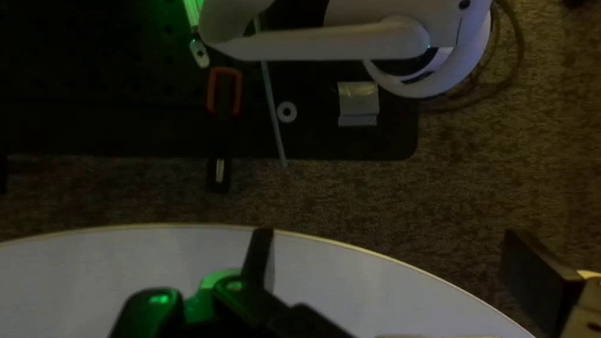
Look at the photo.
deeper of the spot at pixel (597, 142) and the spot at pixel (177, 27) ... the spot at pixel (597, 142)
the spot at pixel (168, 195) depth from viewpoint ... 112.2 centimeters
real distance the spot at pixel (24, 66) to the spot at pixel (597, 142) ... 154.5 centimeters
Euclidean distance the spot at pixel (298, 249) to the spot at pixel (168, 195) ... 77.2 centimeters
distance the spot at pixel (177, 27) to the spot at pixel (40, 317) ... 29.0 centimeters
farther from lens, the spot at pixel (505, 57) or the spot at pixel (40, 317) ... the spot at pixel (505, 57)
the spot at pixel (298, 249) distance to camera ... 43.1 centimeters
the spot at pixel (24, 66) depth ... 35.4 centimeters
